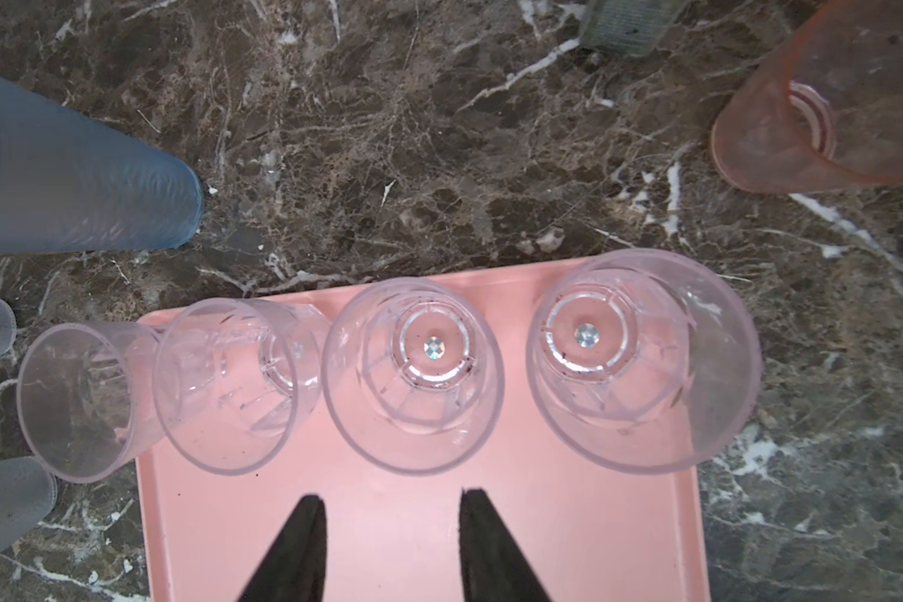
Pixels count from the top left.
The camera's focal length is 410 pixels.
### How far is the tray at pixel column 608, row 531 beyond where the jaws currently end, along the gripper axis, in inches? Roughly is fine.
Something like 4 in.

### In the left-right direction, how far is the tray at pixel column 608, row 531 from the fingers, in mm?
Best guess: 133 mm to the right.

